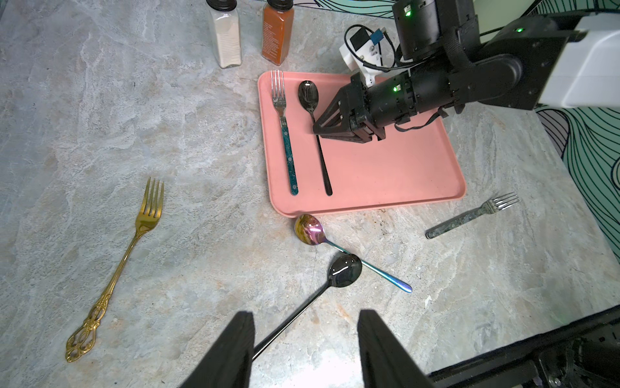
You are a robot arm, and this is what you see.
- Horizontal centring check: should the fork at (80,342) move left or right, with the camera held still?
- Right.
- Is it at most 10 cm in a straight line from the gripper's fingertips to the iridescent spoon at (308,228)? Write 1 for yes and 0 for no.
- 0
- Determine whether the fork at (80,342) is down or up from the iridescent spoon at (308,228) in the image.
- Down.
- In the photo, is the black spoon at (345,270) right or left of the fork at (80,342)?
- Right.
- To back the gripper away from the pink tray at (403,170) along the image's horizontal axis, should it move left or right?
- Left.
